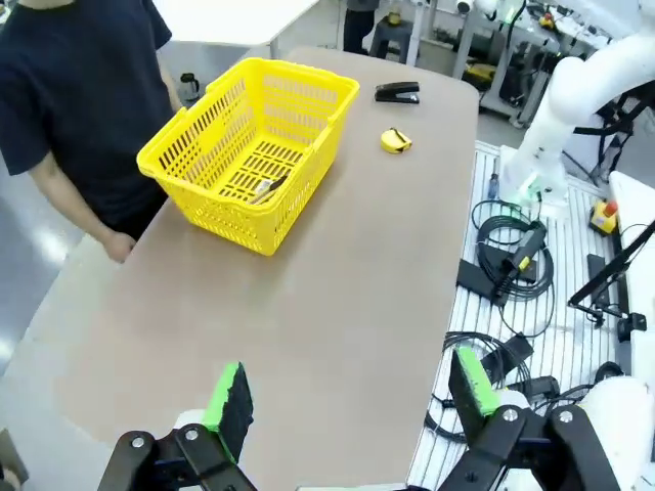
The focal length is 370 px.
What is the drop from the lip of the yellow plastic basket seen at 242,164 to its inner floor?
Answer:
0.186 m
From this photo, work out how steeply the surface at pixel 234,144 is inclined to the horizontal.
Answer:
84 deg
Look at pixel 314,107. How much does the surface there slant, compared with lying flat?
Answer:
81 deg
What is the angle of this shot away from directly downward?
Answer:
33 deg
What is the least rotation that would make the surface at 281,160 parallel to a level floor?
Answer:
2 deg
